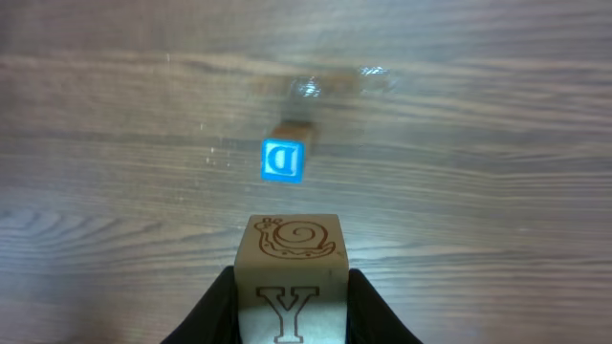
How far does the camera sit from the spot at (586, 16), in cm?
Around 22.3 cm

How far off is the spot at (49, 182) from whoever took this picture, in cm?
Around 32.1 cm

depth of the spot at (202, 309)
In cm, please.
Around 6.6 cm

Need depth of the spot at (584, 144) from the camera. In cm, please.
Around 24.7 cm

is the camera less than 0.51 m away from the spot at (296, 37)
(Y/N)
Y

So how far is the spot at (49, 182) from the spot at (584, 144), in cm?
Around 49.9 cm

